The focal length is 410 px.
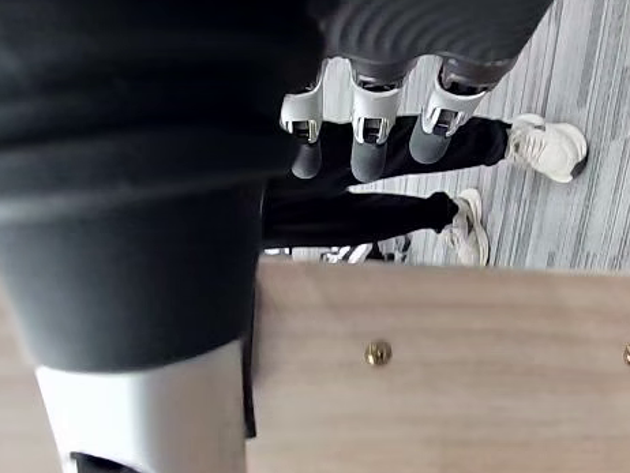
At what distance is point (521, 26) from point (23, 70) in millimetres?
108

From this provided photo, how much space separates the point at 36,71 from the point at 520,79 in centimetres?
136.0

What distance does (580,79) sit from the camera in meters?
0.991

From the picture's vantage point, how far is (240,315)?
68 millimetres

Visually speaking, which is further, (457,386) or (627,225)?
(627,225)

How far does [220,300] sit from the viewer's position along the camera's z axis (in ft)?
0.206

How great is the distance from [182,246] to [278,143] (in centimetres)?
2.1

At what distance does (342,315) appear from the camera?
0.567 feet

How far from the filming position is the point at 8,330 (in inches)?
5.82

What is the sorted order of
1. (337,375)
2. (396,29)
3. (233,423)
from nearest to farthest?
(233,423) → (396,29) → (337,375)

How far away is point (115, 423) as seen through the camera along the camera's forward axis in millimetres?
58

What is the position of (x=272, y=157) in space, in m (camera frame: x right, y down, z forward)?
(-0.006, -0.012, 0.062)

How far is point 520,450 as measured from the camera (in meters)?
0.180

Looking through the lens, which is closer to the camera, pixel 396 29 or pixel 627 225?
pixel 396 29

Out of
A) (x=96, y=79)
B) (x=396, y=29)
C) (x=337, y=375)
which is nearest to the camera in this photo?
(x=96, y=79)

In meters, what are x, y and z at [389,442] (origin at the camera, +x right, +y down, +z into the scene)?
(0.032, 0.088, 0.170)

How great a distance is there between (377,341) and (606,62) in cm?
105.6

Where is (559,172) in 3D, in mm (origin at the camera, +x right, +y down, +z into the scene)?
(557, -144, 965)

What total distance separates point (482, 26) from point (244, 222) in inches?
3.22

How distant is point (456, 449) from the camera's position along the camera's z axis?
0.576 ft

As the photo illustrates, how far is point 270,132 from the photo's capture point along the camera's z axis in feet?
0.201

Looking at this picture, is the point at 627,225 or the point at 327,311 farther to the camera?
the point at 627,225
